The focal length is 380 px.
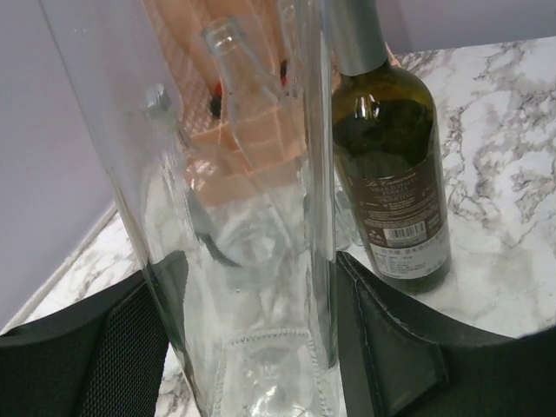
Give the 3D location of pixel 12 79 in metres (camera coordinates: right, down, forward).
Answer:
(-0.386, -0.188, 0.538)

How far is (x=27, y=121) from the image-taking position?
0.559 meters

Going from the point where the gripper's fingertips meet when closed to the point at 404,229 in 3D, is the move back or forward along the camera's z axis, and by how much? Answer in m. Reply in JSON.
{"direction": "forward", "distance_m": 0.131}

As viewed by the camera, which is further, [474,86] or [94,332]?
[474,86]

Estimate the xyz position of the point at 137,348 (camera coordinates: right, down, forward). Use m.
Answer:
(-0.037, 0.037, 0.099)

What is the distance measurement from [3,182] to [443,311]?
1.977ft

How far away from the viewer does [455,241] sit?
374 millimetres

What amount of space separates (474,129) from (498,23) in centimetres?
24.4

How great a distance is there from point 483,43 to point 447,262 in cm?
45.6

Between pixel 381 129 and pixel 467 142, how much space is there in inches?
11.08

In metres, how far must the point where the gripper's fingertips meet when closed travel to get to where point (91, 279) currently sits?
0.496

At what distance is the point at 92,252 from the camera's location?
1.971 ft

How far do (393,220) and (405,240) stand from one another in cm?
2.6

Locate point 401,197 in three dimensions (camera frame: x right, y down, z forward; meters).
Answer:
(0.084, -0.007, 0.256)

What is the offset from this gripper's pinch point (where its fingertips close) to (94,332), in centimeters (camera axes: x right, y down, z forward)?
(-2.8, 0.4, -7.4)

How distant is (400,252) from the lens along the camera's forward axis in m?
0.301

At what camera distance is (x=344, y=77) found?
22.7cm

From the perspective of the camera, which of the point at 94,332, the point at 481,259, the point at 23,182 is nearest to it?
the point at 94,332

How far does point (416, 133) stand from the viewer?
23.1 cm

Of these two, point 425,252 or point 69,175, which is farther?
point 69,175

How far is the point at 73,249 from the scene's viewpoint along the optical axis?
0.636m

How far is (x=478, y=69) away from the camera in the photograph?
1.766 ft

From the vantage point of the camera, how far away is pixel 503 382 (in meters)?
0.047

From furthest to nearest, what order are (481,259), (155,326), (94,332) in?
(481,259) > (155,326) > (94,332)

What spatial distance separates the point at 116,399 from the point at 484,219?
383 millimetres

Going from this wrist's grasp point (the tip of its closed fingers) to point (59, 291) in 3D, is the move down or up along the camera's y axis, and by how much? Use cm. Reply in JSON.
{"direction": "down", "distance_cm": 10.7}

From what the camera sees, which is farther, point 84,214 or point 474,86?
point 84,214
